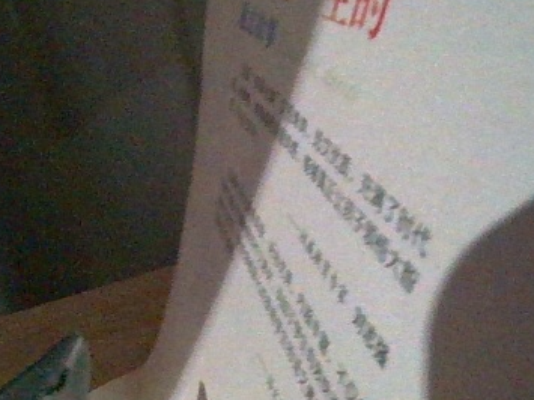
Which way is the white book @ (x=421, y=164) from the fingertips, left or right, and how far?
0.013 m right
